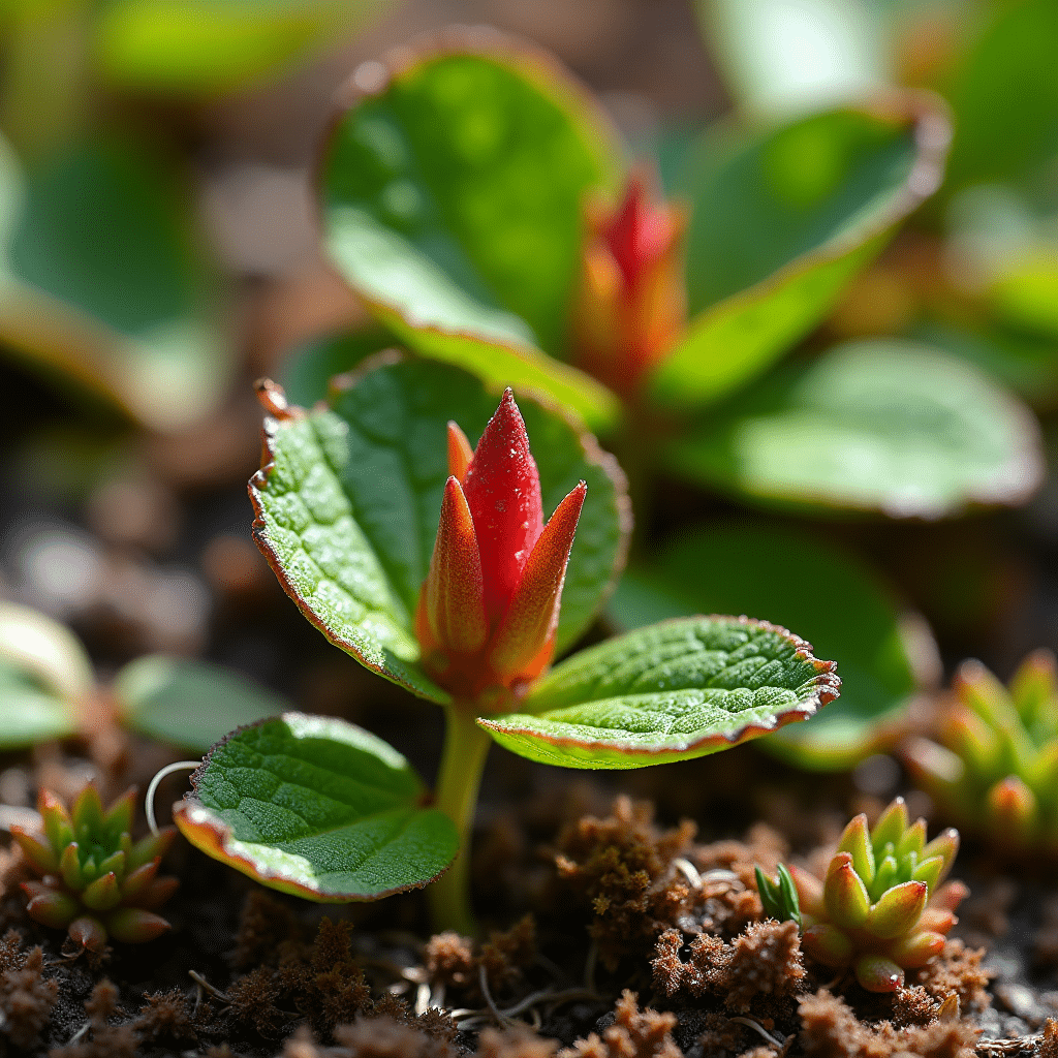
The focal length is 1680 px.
Camera-wise, the seedling near column 461, row 630 or the round green leaf near column 470, row 205, which is closer?
(A) the seedling
(B) the round green leaf
A
What's the distance from my viewpoint to the succulent rosette near column 881, row 899?
(A) 12.0 inches
(B) 7.9 inches
(C) 5.1 inches
(D) 3.3 inches
D
How far back from the lens is the dwarf willow plant near column 668, row 298?
(A) 7.8 inches
(B) 4.4 inches
(C) 2.5 inches
(D) 13.9 inches
B
Please tell me the depth of the leaf with red margin near column 668, row 695 as seen from the camera.
(A) 1.5 inches
(B) 0.7 inches
(C) 3.2 inches
C
Determine the physical width of the seedling near column 461, row 630.
(A) 1.1 inches
(B) 2.2 inches
(C) 4.5 inches
A
